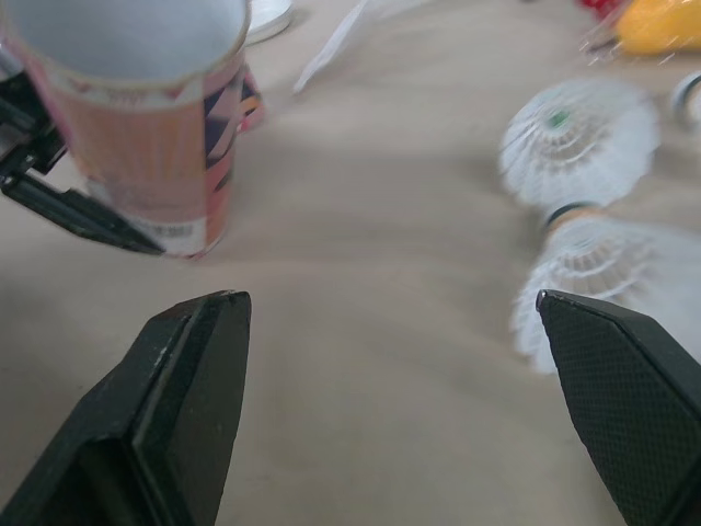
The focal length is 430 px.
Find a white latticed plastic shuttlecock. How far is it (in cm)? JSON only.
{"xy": [583, 141], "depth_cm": 20.6}
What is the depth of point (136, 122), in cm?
13.9
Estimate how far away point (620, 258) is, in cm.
16.1
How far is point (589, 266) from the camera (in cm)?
16.4
